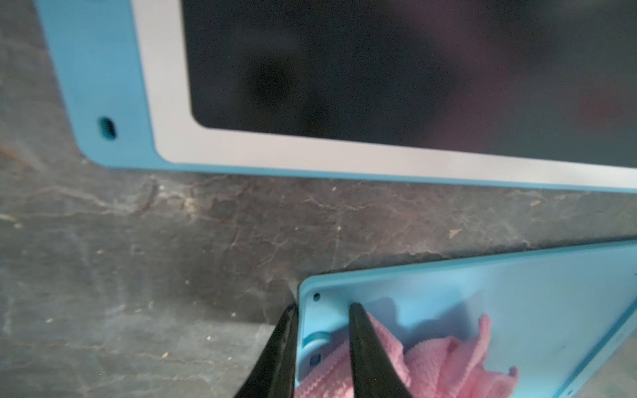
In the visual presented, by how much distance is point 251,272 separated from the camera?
81mm

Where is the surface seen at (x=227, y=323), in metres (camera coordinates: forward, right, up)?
(0.088, -0.037, -0.048)

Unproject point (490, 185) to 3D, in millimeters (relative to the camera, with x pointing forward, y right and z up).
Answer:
(89, 68, 3)

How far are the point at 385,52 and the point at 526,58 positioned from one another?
0.05 metres

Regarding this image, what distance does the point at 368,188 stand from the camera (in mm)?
77

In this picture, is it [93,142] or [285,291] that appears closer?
[93,142]

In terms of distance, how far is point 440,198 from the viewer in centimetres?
8.6

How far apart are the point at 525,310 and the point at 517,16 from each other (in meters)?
0.15

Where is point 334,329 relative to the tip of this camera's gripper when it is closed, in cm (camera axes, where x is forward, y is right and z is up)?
(0.4, 0.6, -0.6)

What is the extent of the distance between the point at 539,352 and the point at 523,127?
0.18 metres

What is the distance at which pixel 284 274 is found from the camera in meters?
0.08

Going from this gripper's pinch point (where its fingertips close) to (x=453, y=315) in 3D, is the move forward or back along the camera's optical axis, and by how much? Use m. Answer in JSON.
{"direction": "forward", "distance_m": 0.022}

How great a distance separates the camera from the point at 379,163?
0.232 ft

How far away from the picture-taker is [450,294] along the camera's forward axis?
109 millimetres

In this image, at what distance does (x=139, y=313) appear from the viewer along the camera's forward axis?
0.08 meters

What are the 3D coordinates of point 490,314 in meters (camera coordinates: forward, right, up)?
(0.126, 0.096, -0.063)

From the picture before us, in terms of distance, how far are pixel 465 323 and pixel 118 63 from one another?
17.3 cm

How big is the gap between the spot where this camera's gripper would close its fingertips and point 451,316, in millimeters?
73

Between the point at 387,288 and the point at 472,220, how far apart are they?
0.04 m

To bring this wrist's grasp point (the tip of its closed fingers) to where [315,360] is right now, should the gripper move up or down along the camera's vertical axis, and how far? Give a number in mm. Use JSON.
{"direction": "down", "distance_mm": 22}

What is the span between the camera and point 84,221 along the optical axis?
0.06m

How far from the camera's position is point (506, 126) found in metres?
0.08

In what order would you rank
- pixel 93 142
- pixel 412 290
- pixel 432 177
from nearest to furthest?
pixel 93 142 < pixel 432 177 < pixel 412 290

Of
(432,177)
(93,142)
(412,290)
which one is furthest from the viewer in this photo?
(412,290)

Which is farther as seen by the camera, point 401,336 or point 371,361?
point 401,336

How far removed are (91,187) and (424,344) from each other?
0.478ft
